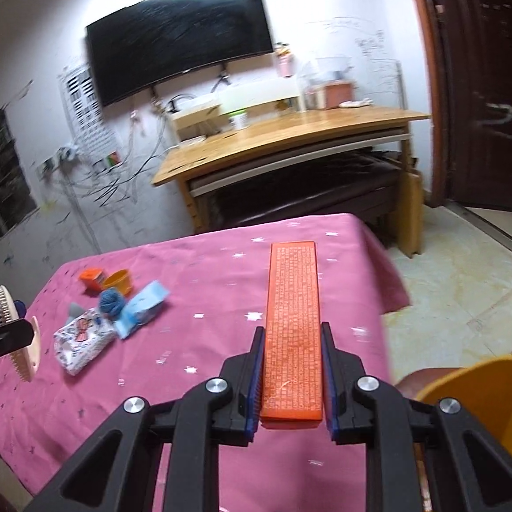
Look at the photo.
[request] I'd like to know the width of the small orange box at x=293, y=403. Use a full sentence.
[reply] The small orange box at x=293, y=403 measures 0.022 m across.
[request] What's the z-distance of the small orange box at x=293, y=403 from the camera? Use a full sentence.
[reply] The z-distance from the camera to the small orange box at x=293, y=403 is 0.090 m.
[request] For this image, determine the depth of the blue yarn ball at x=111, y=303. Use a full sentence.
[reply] Measured from the camera, the blue yarn ball at x=111, y=303 is 0.252 m away.
